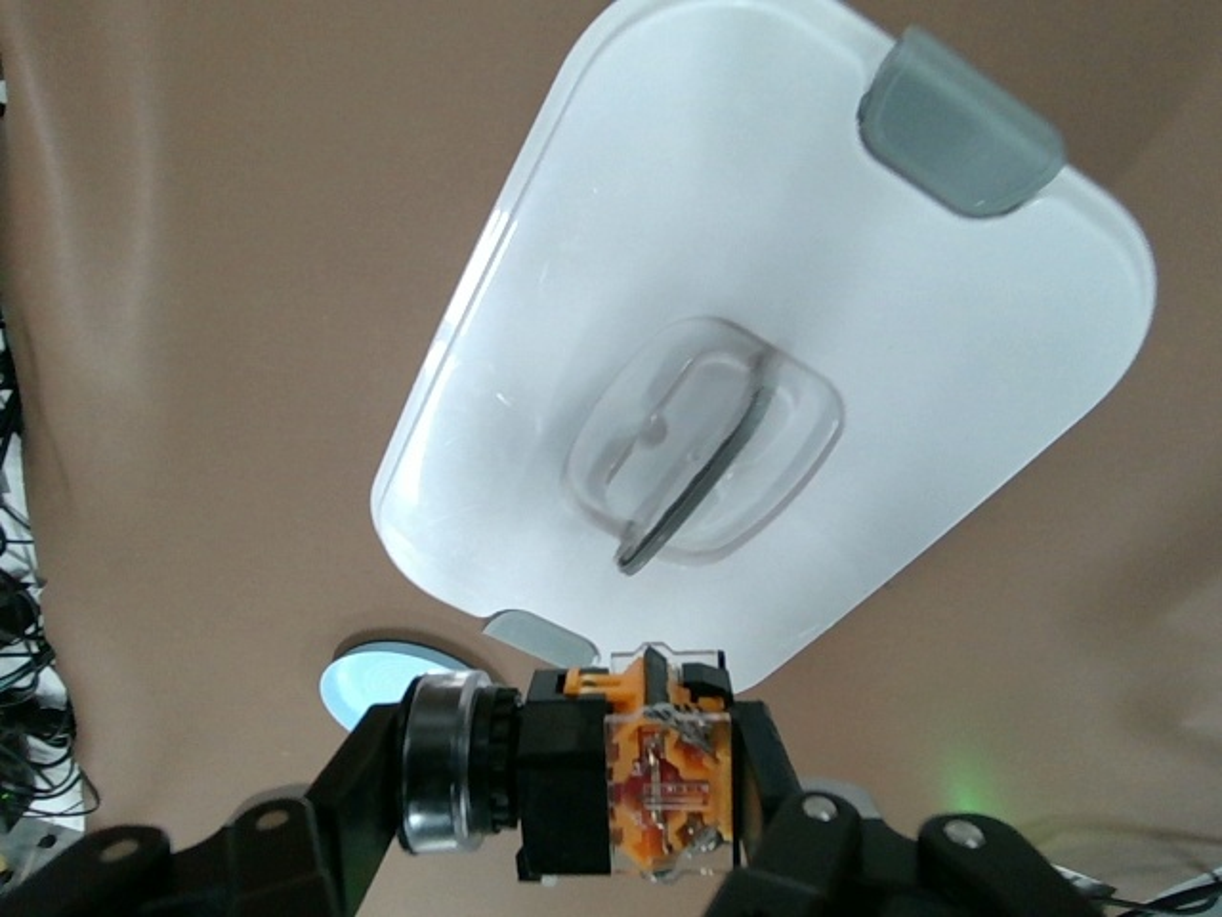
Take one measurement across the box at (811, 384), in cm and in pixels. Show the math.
Real span: about 23.3 cm
Endpoints: (487, 226), (1007, 480)
Apparent span = sqrt((1007 - 487)^2 + (480 - 226)^2) = 579 px
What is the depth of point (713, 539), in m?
0.348
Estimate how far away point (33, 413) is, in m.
0.573
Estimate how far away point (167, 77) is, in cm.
40.3
